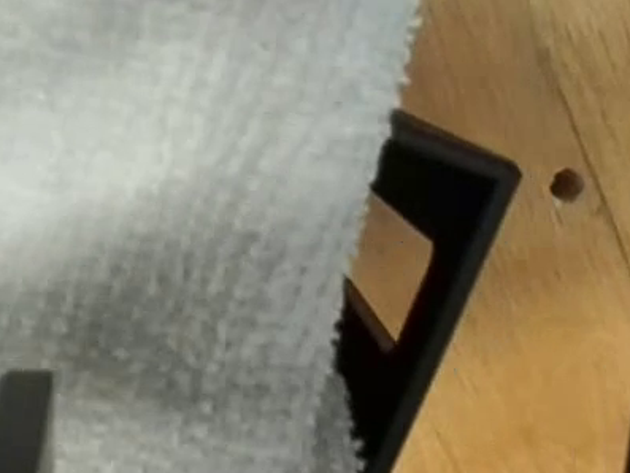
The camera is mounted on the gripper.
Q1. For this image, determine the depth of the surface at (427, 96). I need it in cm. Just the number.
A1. 35.2

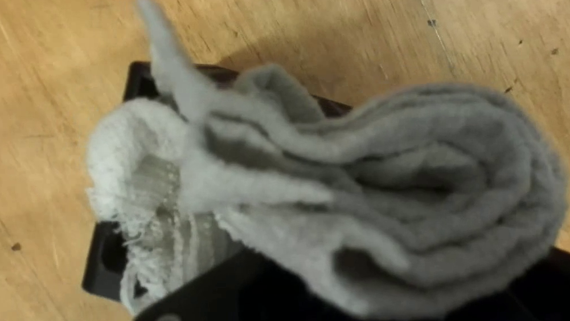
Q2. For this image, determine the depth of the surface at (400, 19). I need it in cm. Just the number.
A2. 25.7

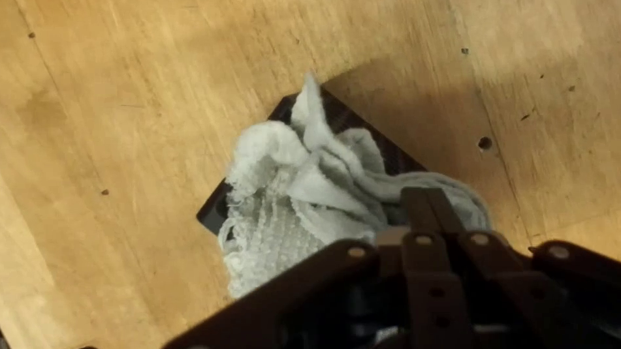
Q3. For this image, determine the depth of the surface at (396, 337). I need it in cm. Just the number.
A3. 9.6

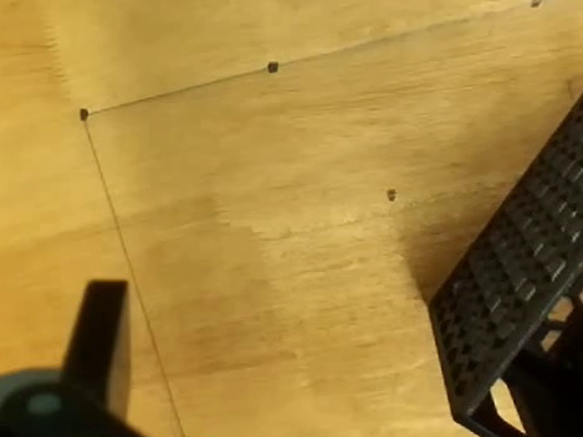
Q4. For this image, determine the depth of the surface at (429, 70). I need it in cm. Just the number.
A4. 45.3

